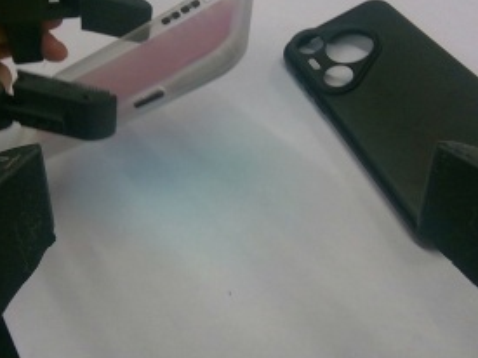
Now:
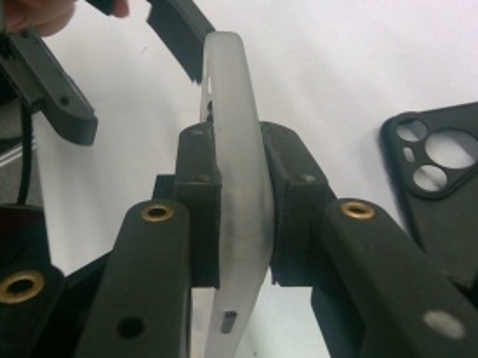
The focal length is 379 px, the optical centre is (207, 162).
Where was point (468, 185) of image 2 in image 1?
[371, 71]
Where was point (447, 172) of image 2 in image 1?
[352, 66]
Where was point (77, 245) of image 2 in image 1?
hidden
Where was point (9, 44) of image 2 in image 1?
moved
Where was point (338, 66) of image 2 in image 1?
hidden
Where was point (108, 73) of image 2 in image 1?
hidden
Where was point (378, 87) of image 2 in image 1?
[272, 25]
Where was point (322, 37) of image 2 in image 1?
hidden
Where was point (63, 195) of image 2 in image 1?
out of view
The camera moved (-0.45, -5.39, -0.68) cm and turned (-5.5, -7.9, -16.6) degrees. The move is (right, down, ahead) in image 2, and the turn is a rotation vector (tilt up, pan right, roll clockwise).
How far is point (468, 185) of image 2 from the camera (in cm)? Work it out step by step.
In image 1: (371, 71)
Lens distortion: small
Without the rotation = (371, 71) rotated by (5.5, 7.9, 16.6) degrees = (469, 88)
Disparity in y = 88 - 185 = -97 px
Pixels from centre = 88 - 162 = -74 px
Depth = (focal length * move down - pixels from centre * move ahead) / disparity = (379 * (-5.39) - (-74) * (-0.68)) / (-97) = (-2042.81 - 50.32) / (-97) = -2093.13 / (-97) = 21.6 cm
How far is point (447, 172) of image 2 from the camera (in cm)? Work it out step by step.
In image 1: (352, 66)
Lens distortion: small
Without the rotation = (352, 66) rotated by (5.5, 7.9, 16.6) degrees = (449, 77)
Disparity in y = 77 - 172 = -95 px
Pixels from centre = 77 - 162 = -85 px
Depth = (focal length * move down - pixels from centre * move ahead) / disparity = (379 * (-5.39) - (-85) * (-0.68)) / (-95) = (-2042.81 - 57.8) / (-95) = -2100.61 / (-95) = 22.1 cm
